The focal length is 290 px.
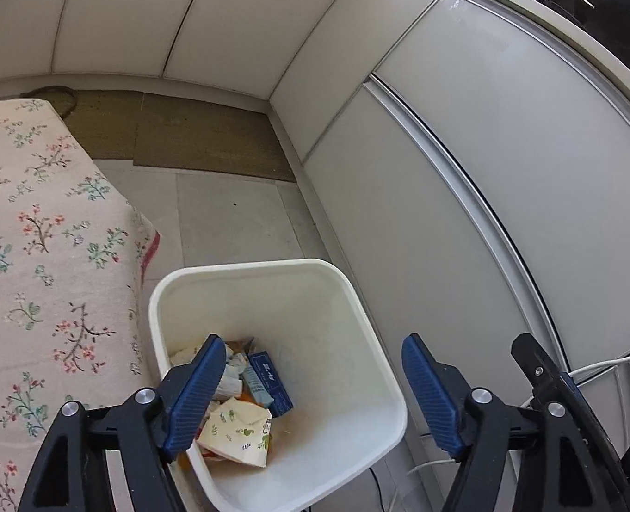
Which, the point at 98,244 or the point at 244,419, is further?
the point at 244,419

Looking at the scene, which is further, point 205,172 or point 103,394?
point 205,172

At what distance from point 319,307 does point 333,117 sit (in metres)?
0.519

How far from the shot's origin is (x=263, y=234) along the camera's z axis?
2.213 feet

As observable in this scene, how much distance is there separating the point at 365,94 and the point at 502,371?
0.622m

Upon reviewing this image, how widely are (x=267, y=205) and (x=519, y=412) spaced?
72.9cm

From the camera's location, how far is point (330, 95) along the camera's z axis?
67.0 cm

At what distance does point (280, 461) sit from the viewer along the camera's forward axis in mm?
300

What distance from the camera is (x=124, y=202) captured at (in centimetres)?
24.2

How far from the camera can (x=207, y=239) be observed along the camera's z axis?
58.1 centimetres

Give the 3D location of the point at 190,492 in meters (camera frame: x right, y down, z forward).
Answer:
(-0.092, 0.173, 0.141)

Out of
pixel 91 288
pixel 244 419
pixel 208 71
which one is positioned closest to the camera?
pixel 91 288

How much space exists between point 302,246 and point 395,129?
1.196 ft

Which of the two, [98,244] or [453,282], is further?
[453,282]

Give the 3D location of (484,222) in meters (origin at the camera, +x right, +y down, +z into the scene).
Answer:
(0.266, -0.055, 0.392)

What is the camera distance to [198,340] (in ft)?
1.179

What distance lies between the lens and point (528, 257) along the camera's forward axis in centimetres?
33.4

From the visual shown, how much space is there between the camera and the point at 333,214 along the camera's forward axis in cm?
67.3

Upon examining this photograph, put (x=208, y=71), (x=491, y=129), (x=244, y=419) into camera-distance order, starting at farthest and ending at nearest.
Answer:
1. (x=208, y=71)
2. (x=491, y=129)
3. (x=244, y=419)

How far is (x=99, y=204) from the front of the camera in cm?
21.7

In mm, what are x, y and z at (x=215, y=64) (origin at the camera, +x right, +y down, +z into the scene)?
(-317, -620, 730)

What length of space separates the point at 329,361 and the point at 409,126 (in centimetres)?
44.5

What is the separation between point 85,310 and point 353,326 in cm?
27.3
